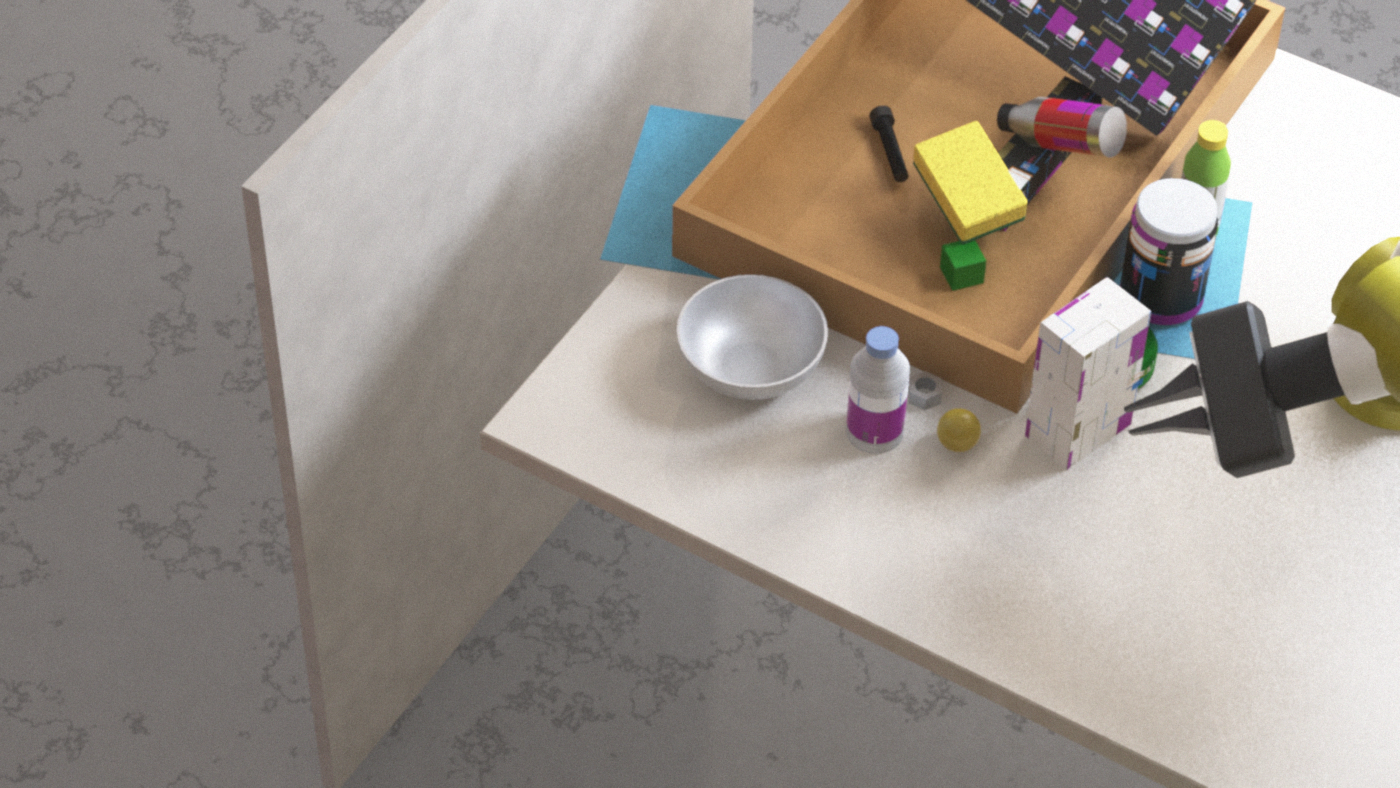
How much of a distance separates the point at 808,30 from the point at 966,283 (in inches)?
59.25

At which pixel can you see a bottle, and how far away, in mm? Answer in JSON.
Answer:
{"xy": [877, 393], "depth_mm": 3074}

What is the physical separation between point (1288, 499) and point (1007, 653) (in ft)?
1.110

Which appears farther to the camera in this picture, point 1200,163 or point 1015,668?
point 1200,163

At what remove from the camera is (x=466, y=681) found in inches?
155.37

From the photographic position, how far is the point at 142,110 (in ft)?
15.061

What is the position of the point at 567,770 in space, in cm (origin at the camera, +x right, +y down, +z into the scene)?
(-15.9, 45.1, 386.3)

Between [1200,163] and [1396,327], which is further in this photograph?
[1200,163]

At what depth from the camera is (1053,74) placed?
3489 millimetres

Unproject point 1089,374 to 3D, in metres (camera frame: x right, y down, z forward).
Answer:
(0.366, -0.018, 3.035)

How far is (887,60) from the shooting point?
3500 mm

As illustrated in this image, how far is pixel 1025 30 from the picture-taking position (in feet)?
11.119

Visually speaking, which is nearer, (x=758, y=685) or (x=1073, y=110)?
(x=1073, y=110)

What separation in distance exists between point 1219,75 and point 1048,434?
0.577m

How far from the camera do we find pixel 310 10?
4.732 m

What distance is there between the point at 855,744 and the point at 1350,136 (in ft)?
3.195

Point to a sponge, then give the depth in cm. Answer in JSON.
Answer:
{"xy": [969, 182], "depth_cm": 327.2}

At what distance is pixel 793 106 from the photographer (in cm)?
340.4

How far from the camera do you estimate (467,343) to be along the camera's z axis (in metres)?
3.633
